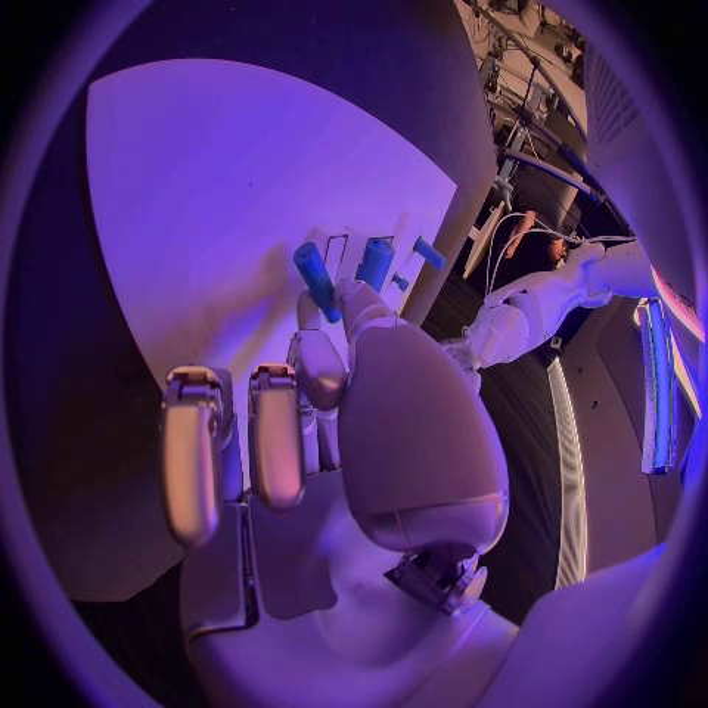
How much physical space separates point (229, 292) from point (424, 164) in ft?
0.678

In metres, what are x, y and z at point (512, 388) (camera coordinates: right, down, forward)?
(1.520, 0.270, 1.458)

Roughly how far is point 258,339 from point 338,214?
0.299 feet

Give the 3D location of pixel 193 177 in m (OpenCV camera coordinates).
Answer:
(-0.061, -0.055, 0.052)

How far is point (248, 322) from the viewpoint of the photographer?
119mm

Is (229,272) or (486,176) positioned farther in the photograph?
(486,176)

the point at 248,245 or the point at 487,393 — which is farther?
the point at 487,393

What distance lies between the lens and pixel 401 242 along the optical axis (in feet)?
0.716

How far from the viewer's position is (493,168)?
38.3 centimetres

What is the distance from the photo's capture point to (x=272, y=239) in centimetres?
9.9

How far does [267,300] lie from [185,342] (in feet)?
0.183

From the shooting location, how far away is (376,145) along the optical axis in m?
0.111

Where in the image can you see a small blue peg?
[317,279]

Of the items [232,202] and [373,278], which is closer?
[232,202]

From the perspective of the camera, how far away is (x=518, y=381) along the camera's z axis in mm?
1546

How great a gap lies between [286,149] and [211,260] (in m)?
0.056

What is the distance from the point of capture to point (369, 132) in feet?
0.328

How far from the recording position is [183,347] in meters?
0.087
